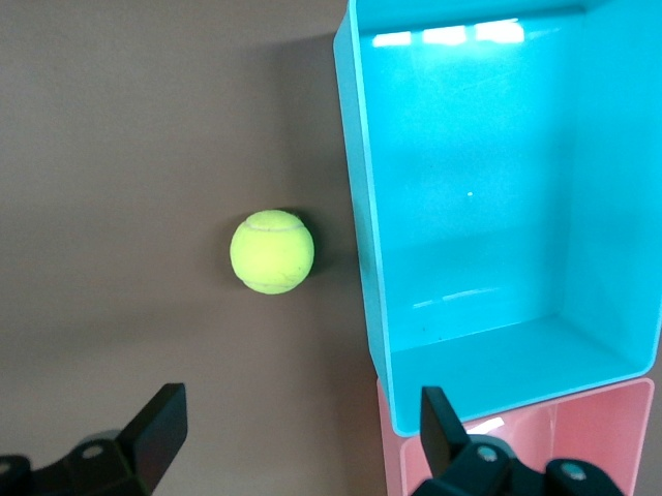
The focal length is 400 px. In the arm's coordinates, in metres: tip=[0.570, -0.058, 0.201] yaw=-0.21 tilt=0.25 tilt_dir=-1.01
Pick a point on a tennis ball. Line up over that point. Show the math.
Tennis ball: at (272, 250)
Where the gripper would land: (283, 274)
Error right in the image ≈ -0.007 m
Error up in the image ≈ 0.019 m
Image right, in the arm's axes = (cos(yaw), sin(yaw)) = (cos(-0.21), sin(-0.21)) = (0.978, -0.208)
Image up, in the arm's axes = (-sin(yaw), cos(yaw)) = (0.208, 0.978)
Move = error right × image right + error up × image up = -0.007 × (0.978, -0.208) + 0.019 × (0.208, 0.978) = (-0.003, 0.020) m
Target = tip + move = (0.570, -0.058) + (-0.003, 0.020) = (0.567, -0.038) m
Length of the move = √((-0.003)² + 0.020²) = 0.02022 m
Lined up already (within 0.02 m)? 0.02022 ≥ 0.02, so no
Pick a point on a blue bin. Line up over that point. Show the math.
Blue bin: at (502, 121)
Where the gripper would land: (283, 274)
Error right in the image ≈ 0.202 m
Error up in the image ≈ 0.109 m
Image right, in the arm's axes = (cos(yaw), sin(yaw)) = (cos(-0.21), sin(-0.21)) = (0.978, -0.208)
Image up, in the arm's axes = (-sin(yaw), cos(yaw)) = (0.208, 0.978)
Move = error right × image right + error up × image up = 0.202 × (0.978, -0.208) + 0.109 × (0.208, 0.978) = (0.220, 0.065) m
Target = tip + move = (0.570, -0.058) + (0.220, 0.065) = (0.790, 0.007) m
Length of the move = √(0.220² + 0.065²) = 0.229 m
Lined up already (within 0.02 m)? 0.229 ≥ 0.02, so no
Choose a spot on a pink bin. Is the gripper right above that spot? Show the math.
Pink bin: at (596, 426)
Where the gripper would land: (283, 274)
Error right in the image ≈ 0.323 m
Error up in the image ≈ -0.203 m
Image right, in the arm's axes = (cos(yaw), sin(yaw)) = (cos(-0.21), sin(-0.21)) = (0.978, -0.208)
Image up, in the arm's axes = (-sin(yaw), cos(yaw)) = (0.208, 0.978)
Move = error right × image right + error up × image up = 0.323 × (0.978, -0.208) + (-0.203) × (0.208, 0.978) = (0.274, -0.266) m
Target = tip + move = (0.570, -0.058) + (0.274, -0.266) = (0.844, -0.324) m
Length of the move = √(0.274² + (-0.266)²) = 0.382 m
Lined up (within 0.02 m)? 0.382 ≥ 0.02, so no
